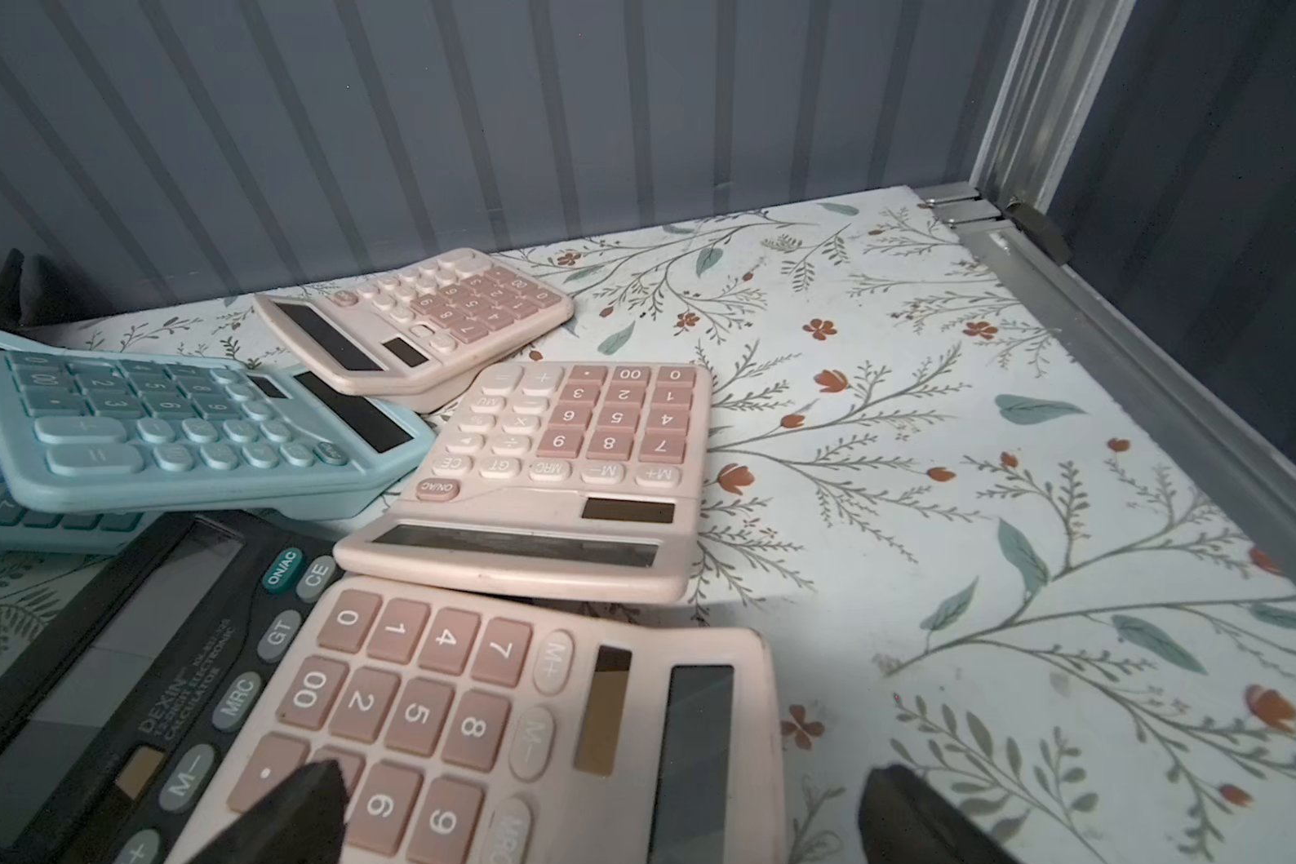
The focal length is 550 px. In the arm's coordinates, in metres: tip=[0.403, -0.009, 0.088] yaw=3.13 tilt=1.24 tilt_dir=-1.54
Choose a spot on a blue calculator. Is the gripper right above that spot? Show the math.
Blue calculator: at (112, 430)
Where the gripper would land: (634, 861)
Offset right in the picture ≈ -0.181 m
Offset up in the picture ≈ 0.118 m
Picture right, in the arm's axes = (cos(yaw), sin(yaw)) = (cos(3.13), sin(3.13)) = (-1.000, 0.012)
Picture up, in the arm's axes = (-sin(yaw), cos(yaw)) = (-0.012, -1.000)
Move = offset right × picture right + offset up × picture up = -0.181 × (-1.000, 0.012) + 0.118 × (-0.012, -1.000) = (0.180, -0.120) m
Target = tip + move = (0.403, -0.009) + (0.180, -0.120) = (0.583, -0.129) m
Length of the move = √(0.180² + (-0.120)²) = 0.216 m
Lined up (within 0.02 m)? 0.216 ≥ 0.02, so no
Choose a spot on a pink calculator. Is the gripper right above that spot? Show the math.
Pink calculator: at (552, 749)
Where the gripper would land: (634, 861)
Offset right in the picture ≈ -0.021 m
Offset up in the picture ≈ 0.025 m
Picture right, in the arm's axes = (cos(yaw), sin(yaw)) = (cos(3.13), sin(3.13)) = (-1.000, 0.012)
Picture up, in the arm's axes = (-sin(yaw), cos(yaw)) = (-0.012, -1.000)
Move = offset right × picture right + offset up × picture up = -0.021 × (-1.000, 0.012) + 0.025 × (-0.012, -1.000) = (0.021, -0.025) m
Target = tip + move = (0.403, -0.009) + (0.021, -0.025) = (0.424, -0.034) m
Length of the move = √(0.021² + (-0.025)²) = 0.033 m
Lined up (within 0.02 m)? 0.033 ≥ 0.02, so no
